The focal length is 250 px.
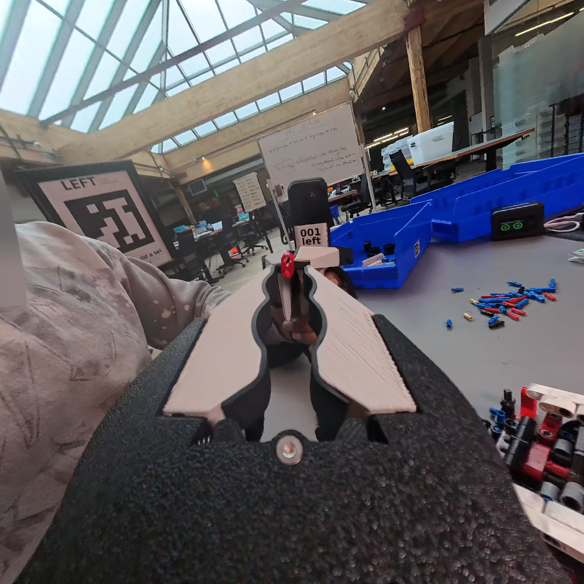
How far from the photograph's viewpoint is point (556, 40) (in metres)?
3.507

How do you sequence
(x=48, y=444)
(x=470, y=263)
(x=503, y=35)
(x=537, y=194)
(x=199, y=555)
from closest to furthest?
(x=199, y=555) < (x=48, y=444) < (x=470, y=263) < (x=537, y=194) < (x=503, y=35)

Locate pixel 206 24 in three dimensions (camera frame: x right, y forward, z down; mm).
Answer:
(-1619, 4649, -5071)

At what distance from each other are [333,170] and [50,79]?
5.982 meters

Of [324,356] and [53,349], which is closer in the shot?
[324,356]

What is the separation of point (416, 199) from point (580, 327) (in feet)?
1.796

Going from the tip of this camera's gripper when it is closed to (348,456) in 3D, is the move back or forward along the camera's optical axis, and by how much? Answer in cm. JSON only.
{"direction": "back", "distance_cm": 10.2}

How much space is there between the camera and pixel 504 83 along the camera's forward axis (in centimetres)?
441.8

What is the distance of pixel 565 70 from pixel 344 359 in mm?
6096

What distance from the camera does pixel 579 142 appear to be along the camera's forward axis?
3706 millimetres

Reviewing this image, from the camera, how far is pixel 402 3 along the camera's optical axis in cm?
420.7

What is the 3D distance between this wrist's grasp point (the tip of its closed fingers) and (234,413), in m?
0.100

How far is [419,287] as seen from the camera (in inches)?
17.03

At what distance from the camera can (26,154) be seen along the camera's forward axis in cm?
424.1

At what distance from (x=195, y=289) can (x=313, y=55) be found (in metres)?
5.959

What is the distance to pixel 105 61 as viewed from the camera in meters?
4.850

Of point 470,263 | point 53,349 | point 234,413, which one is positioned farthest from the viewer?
point 470,263

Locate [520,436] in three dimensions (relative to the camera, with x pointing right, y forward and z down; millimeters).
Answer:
(141, 151, 89)

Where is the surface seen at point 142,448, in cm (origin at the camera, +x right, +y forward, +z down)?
(-3.4, 5.5, 3.5)

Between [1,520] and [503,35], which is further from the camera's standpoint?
[503,35]

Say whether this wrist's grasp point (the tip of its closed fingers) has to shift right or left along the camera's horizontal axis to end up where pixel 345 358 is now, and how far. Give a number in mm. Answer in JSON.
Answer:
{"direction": "right", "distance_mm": 17}

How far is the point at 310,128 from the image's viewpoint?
2243mm

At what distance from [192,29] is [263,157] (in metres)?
4.745

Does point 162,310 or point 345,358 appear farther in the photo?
point 162,310

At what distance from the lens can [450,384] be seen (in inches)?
2.75

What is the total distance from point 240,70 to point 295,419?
20.359ft

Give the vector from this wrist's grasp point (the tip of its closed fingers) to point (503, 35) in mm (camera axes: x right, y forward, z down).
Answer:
(3637, 4059, -4391)
